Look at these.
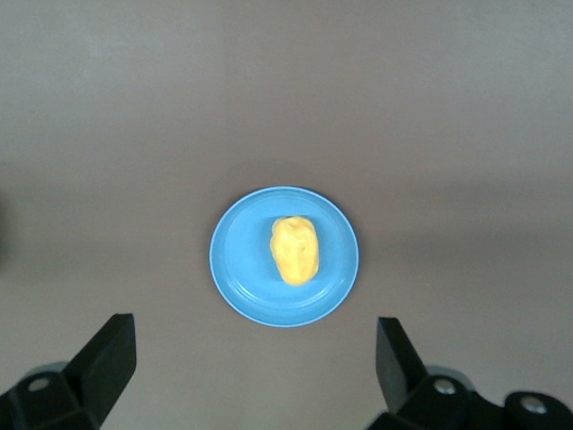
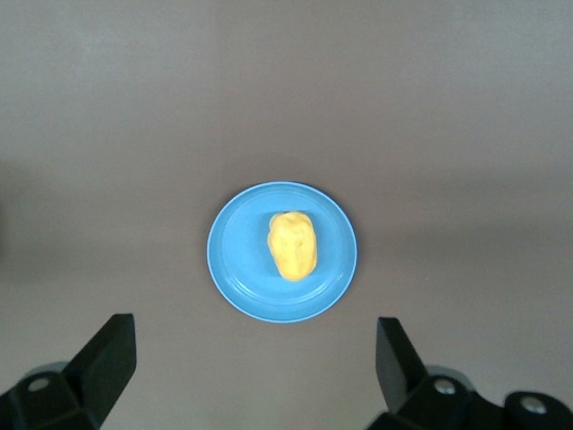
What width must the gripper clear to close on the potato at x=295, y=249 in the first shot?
5.9 centimetres

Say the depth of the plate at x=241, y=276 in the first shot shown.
56.8 centimetres

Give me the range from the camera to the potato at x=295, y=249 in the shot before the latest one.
50.8 centimetres

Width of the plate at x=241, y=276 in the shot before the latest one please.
19.9 centimetres

